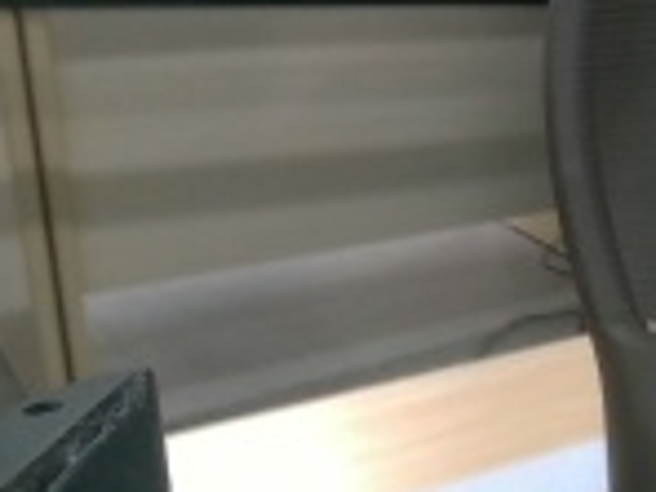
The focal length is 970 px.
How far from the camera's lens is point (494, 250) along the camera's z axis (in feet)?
7.233

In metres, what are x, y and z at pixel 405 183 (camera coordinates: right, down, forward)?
(0.132, -0.101, 1.605)

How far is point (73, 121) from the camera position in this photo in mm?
1370

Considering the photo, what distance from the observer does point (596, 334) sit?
0.612 ft

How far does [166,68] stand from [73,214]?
23.5 centimetres

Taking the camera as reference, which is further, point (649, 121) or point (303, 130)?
point (303, 130)

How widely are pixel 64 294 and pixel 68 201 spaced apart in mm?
135

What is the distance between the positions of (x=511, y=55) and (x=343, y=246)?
416mm

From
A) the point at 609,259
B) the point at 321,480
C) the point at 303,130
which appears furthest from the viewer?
the point at 303,130

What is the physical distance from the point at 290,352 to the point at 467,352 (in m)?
0.323

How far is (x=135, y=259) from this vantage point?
147.3cm

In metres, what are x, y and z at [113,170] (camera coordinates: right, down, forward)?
(-0.281, -0.098, 1.415)

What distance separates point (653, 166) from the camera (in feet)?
0.626

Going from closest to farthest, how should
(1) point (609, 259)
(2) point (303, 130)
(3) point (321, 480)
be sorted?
(1) point (609, 259)
(3) point (321, 480)
(2) point (303, 130)

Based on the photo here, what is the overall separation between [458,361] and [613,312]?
160.0 cm

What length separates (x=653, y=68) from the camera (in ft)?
0.638

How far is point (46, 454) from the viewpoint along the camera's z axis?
8.0 centimetres

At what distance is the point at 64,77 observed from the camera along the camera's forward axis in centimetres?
134.6

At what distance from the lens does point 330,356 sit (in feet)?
5.824

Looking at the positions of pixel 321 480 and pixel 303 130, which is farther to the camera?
pixel 303 130

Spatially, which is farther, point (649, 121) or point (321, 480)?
point (321, 480)

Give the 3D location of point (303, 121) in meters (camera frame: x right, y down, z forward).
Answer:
(-0.028, -0.182, 1.494)

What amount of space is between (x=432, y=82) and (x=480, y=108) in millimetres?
105
